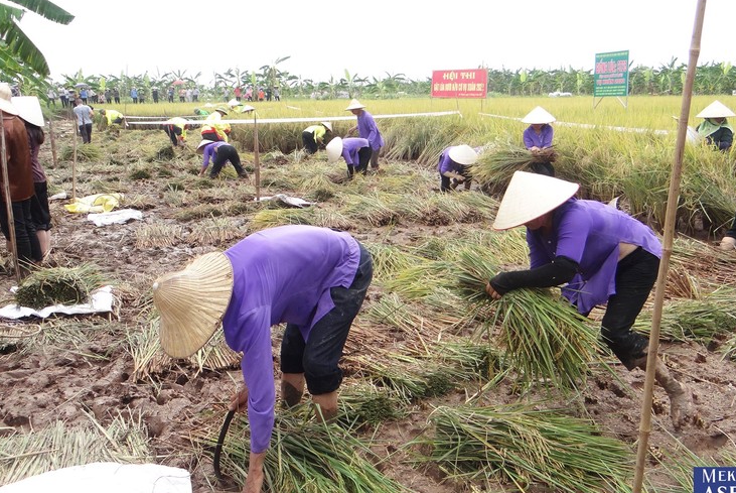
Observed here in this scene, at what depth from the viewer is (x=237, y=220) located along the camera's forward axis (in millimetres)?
6659

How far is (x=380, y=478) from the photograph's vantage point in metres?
2.17

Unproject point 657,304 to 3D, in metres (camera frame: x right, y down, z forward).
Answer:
(0.62, 0.12, 1.25)

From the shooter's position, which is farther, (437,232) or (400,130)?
(400,130)

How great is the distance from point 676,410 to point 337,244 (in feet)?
5.58

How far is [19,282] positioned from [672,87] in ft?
98.2

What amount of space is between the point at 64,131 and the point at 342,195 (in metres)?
15.7

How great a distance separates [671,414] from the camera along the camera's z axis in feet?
8.74

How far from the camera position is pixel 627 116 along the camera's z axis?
31.0ft

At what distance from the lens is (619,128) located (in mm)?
7688

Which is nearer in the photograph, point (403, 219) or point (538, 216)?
point (538, 216)

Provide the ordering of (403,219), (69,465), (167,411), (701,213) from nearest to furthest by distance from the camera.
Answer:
(69,465) → (167,411) → (701,213) → (403,219)

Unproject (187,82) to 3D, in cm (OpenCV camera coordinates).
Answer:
(-1152, -1050, 3790)

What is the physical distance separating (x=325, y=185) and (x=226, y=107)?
8938 millimetres

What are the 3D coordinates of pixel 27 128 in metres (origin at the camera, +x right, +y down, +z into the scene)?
(-2.80, -0.97, 4.89)

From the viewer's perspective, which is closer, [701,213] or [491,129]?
[701,213]

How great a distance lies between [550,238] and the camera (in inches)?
98.6

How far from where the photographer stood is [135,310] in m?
4.03

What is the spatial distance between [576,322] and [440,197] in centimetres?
438

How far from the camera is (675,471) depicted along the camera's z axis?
2.24 m

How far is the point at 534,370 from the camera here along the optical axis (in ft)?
8.45

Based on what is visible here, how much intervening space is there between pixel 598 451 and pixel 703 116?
515 centimetres

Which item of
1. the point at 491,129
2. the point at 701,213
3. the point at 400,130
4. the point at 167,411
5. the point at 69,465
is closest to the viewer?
the point at 69,465
